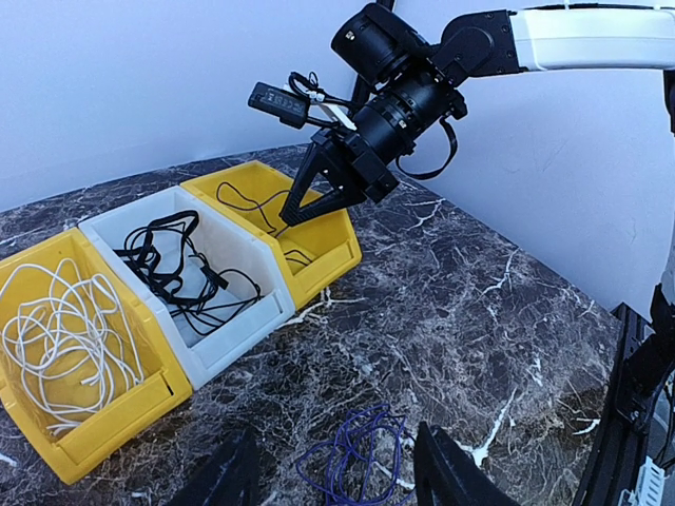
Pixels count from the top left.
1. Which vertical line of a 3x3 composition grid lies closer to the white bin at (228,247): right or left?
left
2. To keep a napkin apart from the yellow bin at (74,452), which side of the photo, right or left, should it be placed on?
right
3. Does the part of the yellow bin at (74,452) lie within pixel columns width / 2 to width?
no
